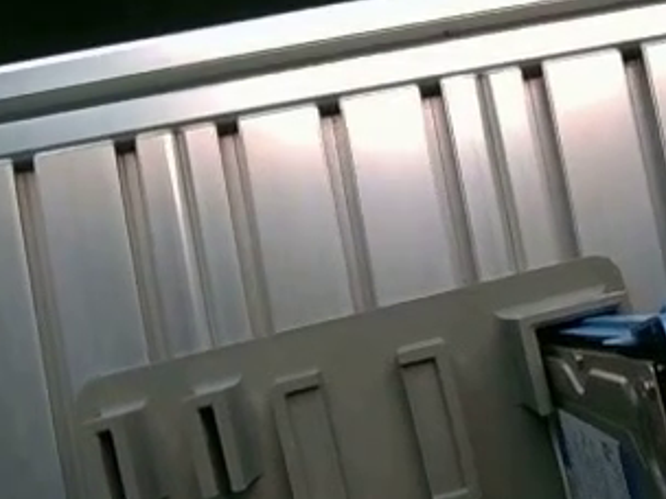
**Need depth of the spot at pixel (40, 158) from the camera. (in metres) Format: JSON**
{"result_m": 0.345}

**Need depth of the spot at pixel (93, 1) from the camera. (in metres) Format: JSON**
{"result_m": 1.235}

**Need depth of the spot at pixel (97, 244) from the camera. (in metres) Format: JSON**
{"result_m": 0.340}

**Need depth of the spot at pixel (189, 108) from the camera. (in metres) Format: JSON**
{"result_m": 0.341}

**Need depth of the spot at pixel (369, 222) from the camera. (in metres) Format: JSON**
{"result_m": 0.331}

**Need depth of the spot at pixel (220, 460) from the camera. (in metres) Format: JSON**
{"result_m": 0.305}

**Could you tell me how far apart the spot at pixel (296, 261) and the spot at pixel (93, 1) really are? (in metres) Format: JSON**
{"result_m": 1.017}

